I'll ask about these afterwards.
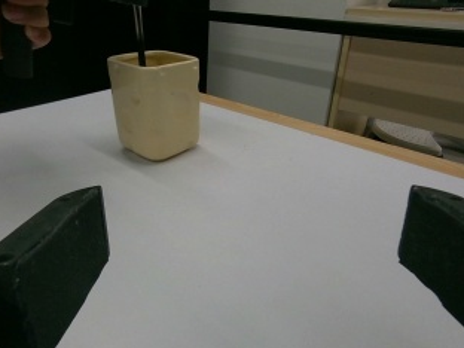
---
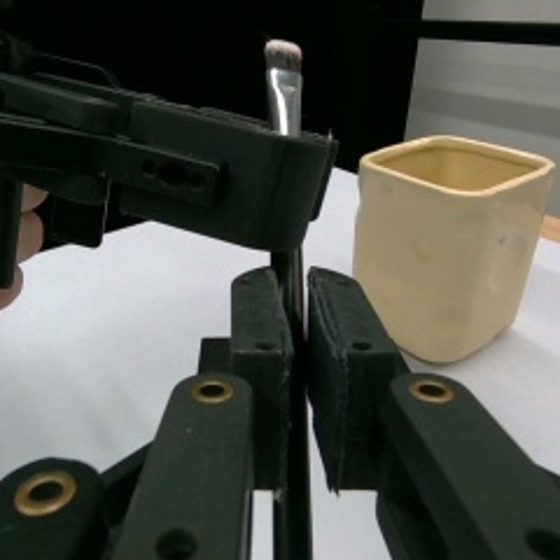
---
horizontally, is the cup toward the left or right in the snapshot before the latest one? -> Left
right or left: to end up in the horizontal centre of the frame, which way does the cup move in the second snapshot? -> Left
